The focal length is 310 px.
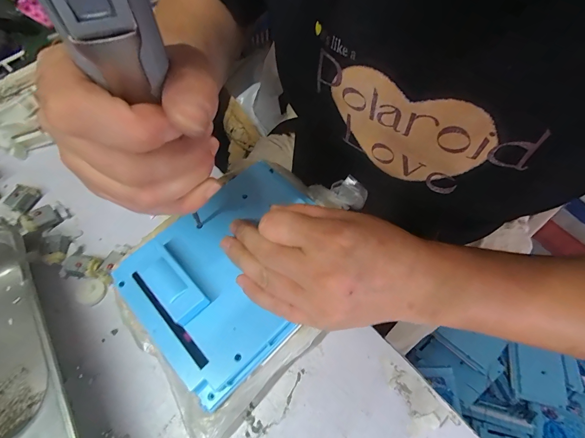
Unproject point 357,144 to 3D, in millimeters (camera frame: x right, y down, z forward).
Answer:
(50, -57, 238)

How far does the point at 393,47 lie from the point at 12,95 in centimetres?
44.6

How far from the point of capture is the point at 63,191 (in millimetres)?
339

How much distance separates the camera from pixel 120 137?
0.12 metres

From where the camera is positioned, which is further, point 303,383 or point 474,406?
point 474,406

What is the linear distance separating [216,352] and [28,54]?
0.50 m

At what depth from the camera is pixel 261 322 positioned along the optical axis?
0.704 ft

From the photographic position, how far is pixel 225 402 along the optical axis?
0.21m

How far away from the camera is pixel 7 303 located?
27.2 centimetres

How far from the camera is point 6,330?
26.3 centimetres

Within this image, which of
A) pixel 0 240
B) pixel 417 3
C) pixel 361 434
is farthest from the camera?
pixel 0 240

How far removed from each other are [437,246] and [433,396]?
0.13 metres

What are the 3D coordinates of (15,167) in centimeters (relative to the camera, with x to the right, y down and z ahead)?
(-31.1, -5.8, 34.8)

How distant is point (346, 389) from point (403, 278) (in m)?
0.12

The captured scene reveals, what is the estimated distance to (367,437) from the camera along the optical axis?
9.19 inches

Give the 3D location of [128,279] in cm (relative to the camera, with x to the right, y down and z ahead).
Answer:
(-12.1, 4.5, 22.9)

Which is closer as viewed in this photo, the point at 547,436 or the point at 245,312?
the point at 245,312

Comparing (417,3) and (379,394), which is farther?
(379,394)

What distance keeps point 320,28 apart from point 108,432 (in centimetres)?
31.9

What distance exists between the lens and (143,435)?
0.766 ft

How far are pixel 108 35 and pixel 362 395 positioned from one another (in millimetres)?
272

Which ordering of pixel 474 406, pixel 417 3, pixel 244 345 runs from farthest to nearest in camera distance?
pixel 474 406 > pixel 244 345 > pixel 417 3

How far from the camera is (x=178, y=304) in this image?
208mm
